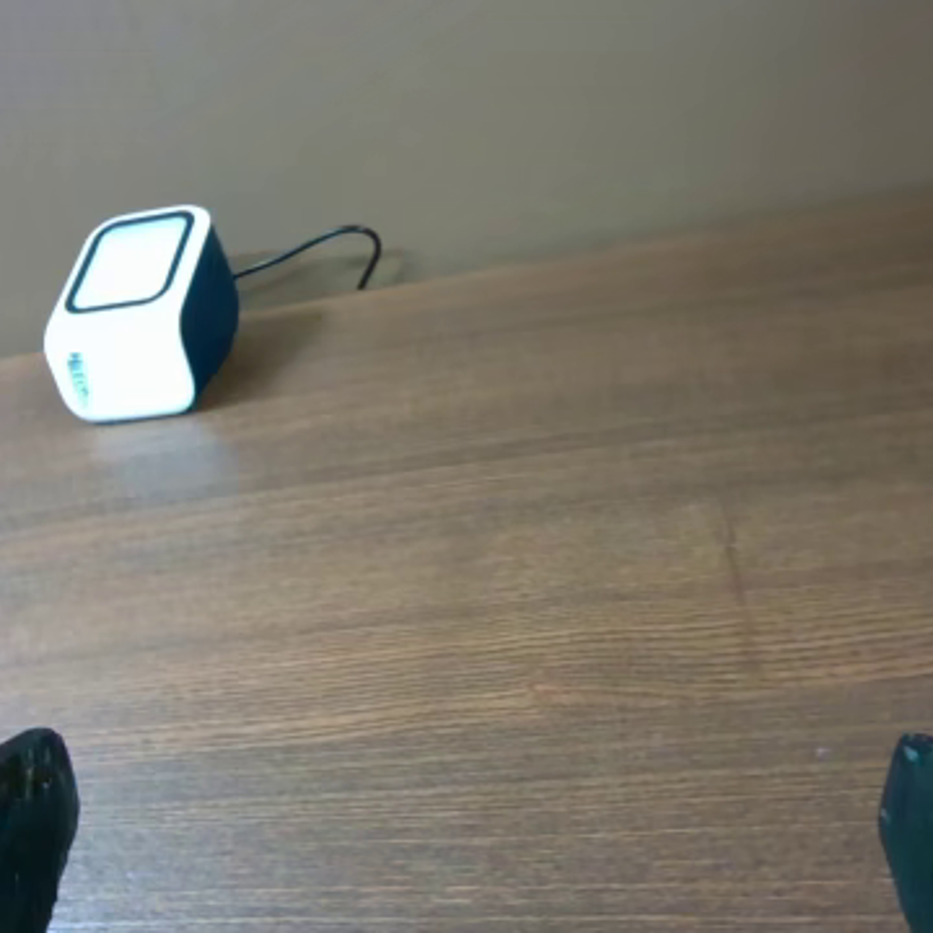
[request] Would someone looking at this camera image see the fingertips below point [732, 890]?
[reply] No.
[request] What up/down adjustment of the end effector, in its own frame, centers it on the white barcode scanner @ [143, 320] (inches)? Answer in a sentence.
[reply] The TCP, moving up or down in the gripper frame to center on the white barcode scanner @ [143, 320], needs to go 2.0 inches down.
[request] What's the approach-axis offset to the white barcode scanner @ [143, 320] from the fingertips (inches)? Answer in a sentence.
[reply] Only counting the approach direction, the white barcode scanner @ [143, 320] is forward of the fingertip plane by 15.5 inches.
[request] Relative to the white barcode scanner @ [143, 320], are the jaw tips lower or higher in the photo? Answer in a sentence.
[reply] In the photo, the jaw tips appear lower than the white barcode scanner @ [143, 320].
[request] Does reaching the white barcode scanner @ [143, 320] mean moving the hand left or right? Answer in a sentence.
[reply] Compared with the jaws, the white barcode scanner @ [143, 320] is off to the left.
